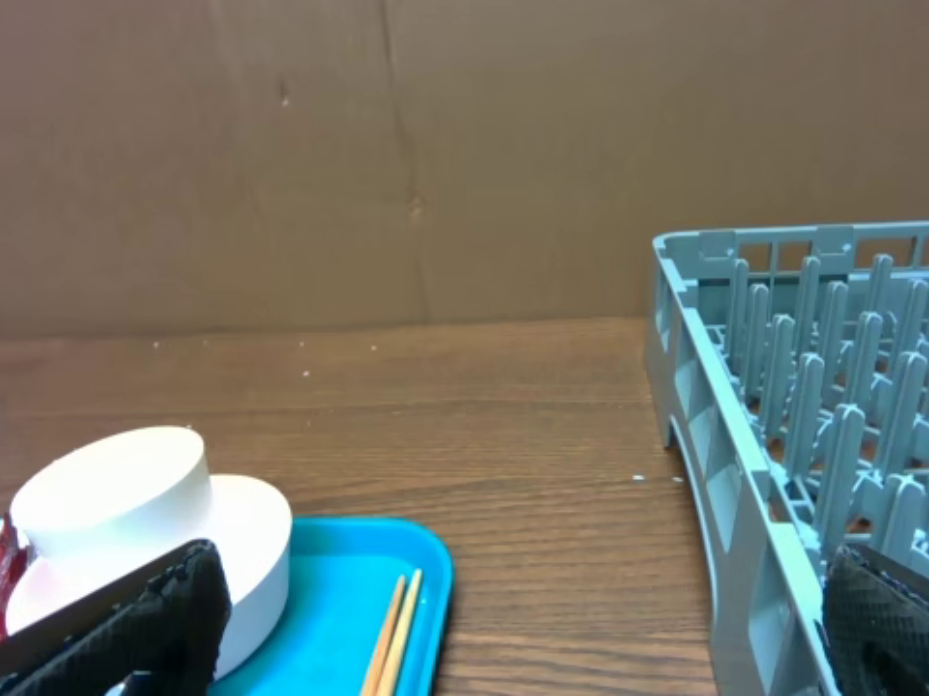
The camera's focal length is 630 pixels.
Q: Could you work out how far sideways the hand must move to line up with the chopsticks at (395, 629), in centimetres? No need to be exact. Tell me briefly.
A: Something like 6 centimetres to the left.
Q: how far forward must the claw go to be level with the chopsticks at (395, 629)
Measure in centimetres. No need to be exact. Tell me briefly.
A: About 15 centimetres.
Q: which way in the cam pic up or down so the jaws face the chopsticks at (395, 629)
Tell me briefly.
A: The gripper should go down.
